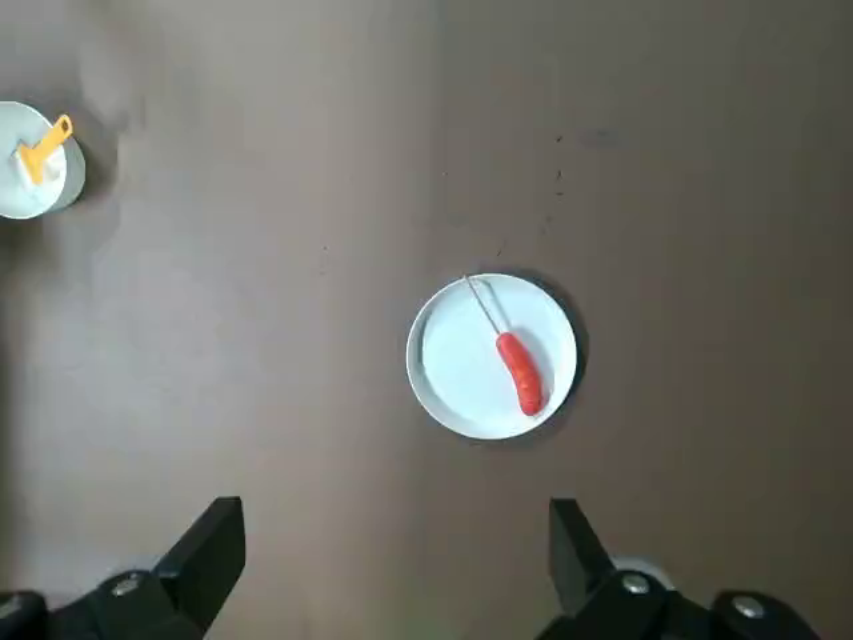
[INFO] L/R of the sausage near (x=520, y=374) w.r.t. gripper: Right
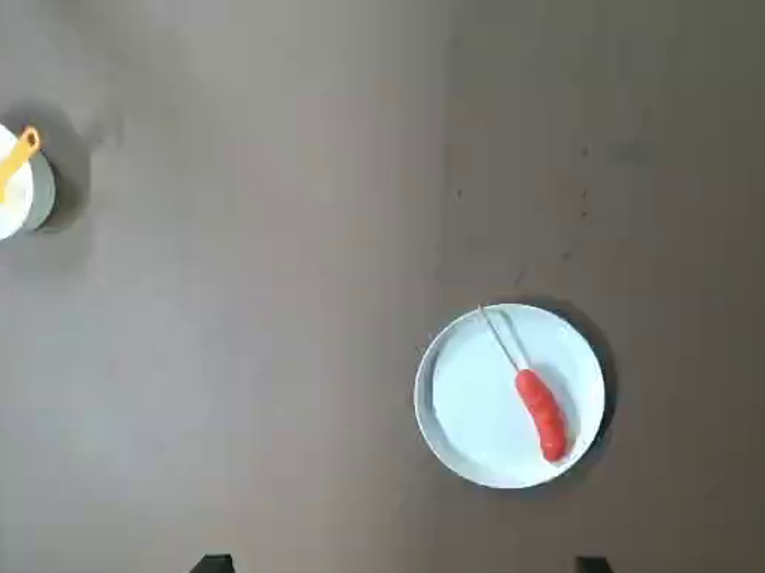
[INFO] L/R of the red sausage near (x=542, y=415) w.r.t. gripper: Right
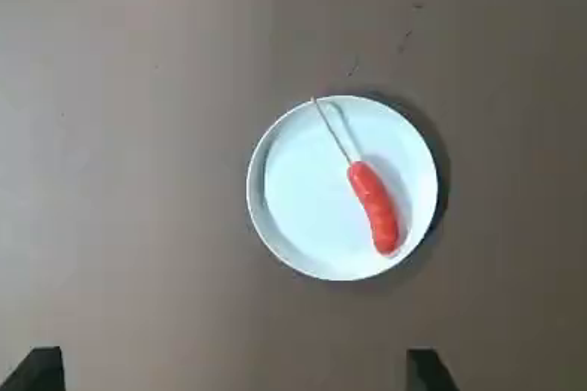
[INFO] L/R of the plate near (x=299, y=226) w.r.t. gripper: Right
